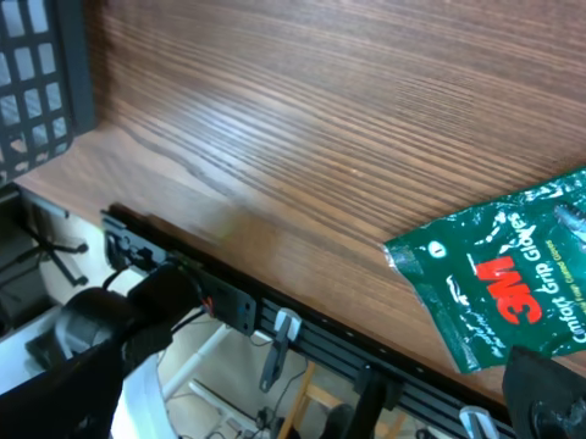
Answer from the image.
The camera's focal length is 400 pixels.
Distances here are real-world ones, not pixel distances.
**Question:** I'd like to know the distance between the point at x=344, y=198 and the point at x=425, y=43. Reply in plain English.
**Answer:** Somewhere around 5.4 in.

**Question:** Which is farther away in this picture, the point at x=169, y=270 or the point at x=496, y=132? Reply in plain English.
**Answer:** The more distant is the point at x=169, y=270.

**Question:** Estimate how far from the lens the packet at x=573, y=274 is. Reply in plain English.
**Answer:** Estimated at 10.0 in.

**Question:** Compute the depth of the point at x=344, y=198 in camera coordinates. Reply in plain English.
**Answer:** Maybe 13.4 in.

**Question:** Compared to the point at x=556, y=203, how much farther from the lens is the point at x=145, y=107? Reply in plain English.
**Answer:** 6.5 in.

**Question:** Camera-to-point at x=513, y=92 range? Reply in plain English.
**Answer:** It's 9.4 in away.

